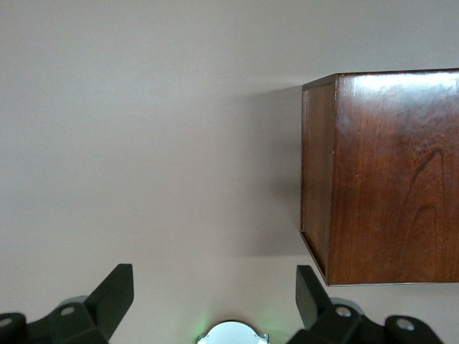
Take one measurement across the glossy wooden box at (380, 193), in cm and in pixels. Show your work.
Actual size: about 33.7 cm
Edges: (380, 72), (380, 282)
Apparent size = 282 - 72 = 210 px
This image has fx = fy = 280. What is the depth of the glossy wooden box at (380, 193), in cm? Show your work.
Depth = focal length * actual size / apparent size = 280 * 33.7 / 210 = 44.9 cm
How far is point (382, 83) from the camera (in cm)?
39.6
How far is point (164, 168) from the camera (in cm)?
64.9
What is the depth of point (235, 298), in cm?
72.1
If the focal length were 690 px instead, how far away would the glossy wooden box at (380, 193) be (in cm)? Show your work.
Depth = focal length * actual size / apparent size = 690 * 33.7 / 210 = 110.7 cm
